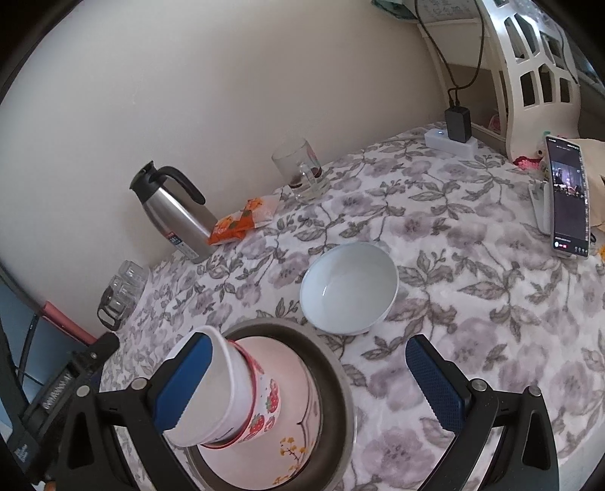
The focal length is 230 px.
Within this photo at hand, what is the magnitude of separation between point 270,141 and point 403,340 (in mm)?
520

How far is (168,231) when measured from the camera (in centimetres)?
47.2

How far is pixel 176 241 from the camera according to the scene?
0.489m

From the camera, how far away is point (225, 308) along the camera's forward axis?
0.400m

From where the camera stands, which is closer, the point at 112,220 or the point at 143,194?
the point at 143,194

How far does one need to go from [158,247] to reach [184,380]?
772mm

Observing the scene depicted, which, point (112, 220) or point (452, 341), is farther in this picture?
point (112, 220)

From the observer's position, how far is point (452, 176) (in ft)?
1.085

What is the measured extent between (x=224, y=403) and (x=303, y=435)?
0.097 meters

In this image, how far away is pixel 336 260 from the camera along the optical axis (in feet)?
0.950

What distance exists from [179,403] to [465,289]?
0.929 feet

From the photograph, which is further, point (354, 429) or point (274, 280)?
point (274, 280)

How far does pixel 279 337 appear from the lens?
24.3cm

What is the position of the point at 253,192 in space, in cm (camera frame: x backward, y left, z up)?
(-60.5, 14.5, 20.2)

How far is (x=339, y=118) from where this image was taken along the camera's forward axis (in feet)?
1.584

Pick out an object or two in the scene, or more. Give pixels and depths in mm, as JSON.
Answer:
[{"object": "pink plate", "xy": [287, 416], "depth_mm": 203}, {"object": "floral tablecloth", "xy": [473, 302], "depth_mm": 212}, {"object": "steel basin", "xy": [340, 382], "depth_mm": 179}, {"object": "strawberry bowl", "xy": [265, 404], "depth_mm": 175}, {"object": "loose white bowl", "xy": [350, 289], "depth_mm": 278}, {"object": "plain white bowl", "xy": [227, 385], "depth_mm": 146}]

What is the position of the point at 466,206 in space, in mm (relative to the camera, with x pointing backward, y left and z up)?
(-285, -243, 91)

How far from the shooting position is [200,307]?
0.440 meters
